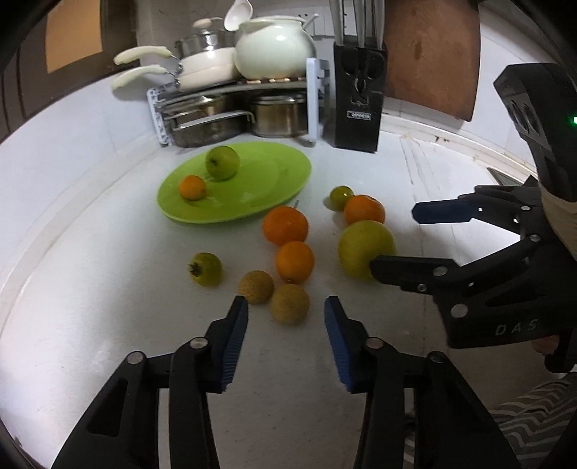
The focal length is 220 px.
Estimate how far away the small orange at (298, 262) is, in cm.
17.5
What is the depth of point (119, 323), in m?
0.158
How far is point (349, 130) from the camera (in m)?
0.351
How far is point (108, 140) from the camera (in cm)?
33.7
